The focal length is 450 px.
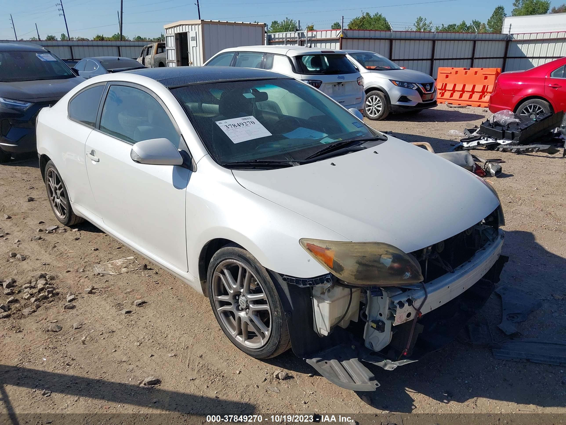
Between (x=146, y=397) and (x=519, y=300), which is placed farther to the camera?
(x=519, y=300)

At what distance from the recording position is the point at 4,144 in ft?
24.4

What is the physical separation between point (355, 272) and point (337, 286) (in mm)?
161

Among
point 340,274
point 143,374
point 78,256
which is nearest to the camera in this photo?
point 340,274

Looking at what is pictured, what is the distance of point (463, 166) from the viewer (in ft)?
16.3

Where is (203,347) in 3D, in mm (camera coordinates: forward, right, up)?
(3066, -539, -915)

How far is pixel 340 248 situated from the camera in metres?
2.33

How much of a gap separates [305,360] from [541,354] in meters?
1.55

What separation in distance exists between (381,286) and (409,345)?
42 cm

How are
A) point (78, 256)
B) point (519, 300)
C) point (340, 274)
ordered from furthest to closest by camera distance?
point (78, 256) → point (519, 300) → point (340, 274)

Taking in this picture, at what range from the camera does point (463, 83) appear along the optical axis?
14539 mm

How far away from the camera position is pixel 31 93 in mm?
7516

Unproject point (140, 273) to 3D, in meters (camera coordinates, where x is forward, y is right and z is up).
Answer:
(4.07, -1.29, -0.55)

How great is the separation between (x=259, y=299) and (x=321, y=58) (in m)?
7.29

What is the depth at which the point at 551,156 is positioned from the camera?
25.6 ft

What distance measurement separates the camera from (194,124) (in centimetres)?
308

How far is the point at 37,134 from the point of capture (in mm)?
4992

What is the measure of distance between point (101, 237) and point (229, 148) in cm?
245

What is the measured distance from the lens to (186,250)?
3.09 metres

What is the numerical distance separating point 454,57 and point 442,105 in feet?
27.4

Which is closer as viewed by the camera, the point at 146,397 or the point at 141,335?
the point at 146,397

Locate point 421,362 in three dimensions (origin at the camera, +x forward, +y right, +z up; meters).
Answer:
(2.89, 0.89, -0.96)

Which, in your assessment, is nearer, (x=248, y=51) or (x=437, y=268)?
(x=437, y=268)
